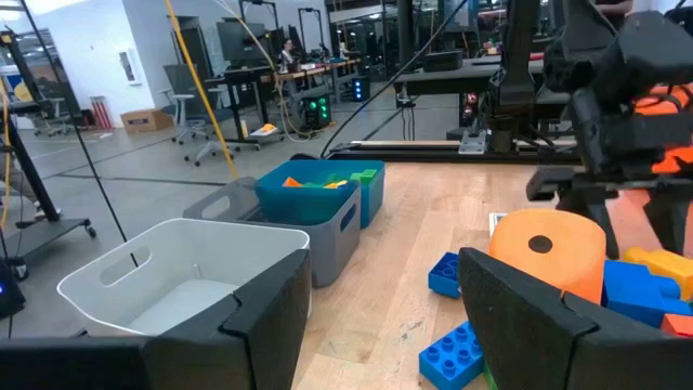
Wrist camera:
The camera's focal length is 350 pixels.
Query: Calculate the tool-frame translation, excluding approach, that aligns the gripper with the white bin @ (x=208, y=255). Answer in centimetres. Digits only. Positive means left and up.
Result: [+17, -14]
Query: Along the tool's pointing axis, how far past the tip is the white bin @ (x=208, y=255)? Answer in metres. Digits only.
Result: 0.26
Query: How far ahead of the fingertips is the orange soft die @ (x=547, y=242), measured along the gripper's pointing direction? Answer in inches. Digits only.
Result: 6
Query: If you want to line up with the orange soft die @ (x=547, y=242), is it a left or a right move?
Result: right
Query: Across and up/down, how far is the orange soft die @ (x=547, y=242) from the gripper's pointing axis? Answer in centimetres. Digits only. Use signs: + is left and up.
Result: [-14, -7]
